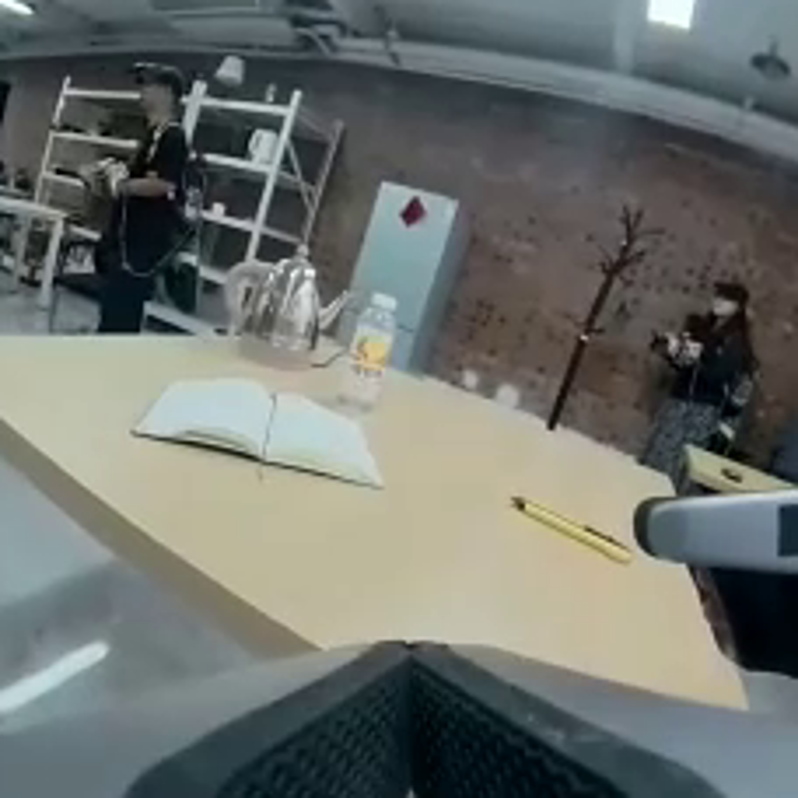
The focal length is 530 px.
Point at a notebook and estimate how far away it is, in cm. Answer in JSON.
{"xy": [218, 414], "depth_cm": 63.5}
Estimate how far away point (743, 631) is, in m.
0.201
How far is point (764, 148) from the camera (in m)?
2.621
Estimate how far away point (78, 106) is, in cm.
443.2
